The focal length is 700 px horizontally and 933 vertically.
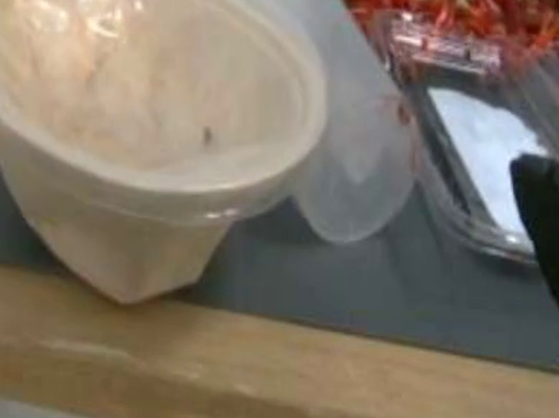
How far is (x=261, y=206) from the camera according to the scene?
20.6cm

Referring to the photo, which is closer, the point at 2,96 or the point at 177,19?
the point at 2,96

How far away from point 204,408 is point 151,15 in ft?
0.53

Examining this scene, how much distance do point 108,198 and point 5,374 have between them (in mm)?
81

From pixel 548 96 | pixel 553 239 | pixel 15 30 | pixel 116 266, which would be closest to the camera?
pixel 553 239

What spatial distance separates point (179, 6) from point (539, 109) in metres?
0.20

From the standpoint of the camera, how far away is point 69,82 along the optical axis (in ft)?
1.05

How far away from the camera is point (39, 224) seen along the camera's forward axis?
0.815 feet

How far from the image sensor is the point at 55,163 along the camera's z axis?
0.19 metres

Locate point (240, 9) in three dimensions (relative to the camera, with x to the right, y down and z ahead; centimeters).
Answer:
(-1.8, -6.7, 31.3)

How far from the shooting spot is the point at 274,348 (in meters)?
0.25

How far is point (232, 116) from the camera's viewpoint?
281 millimetres

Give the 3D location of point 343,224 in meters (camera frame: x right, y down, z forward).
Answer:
(0.025, 0.005, 0.301)

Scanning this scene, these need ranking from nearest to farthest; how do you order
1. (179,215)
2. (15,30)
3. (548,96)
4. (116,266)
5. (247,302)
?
1. (179,215)
2. (116,266)
3. (247,302)
4. (15,30)
5. (548,96)

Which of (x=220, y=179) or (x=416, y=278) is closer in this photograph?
(x=220, y=179)

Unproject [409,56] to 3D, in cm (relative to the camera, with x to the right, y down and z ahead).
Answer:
(7.5, -6.7, 42.7)

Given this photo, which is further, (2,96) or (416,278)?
(416,278)

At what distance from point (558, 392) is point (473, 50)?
0.22m

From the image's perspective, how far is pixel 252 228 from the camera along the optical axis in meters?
0.30

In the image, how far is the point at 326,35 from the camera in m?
0.31

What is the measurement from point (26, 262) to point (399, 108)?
154 mm

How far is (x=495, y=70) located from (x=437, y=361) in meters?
0.22

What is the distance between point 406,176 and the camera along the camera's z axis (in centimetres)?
30.3
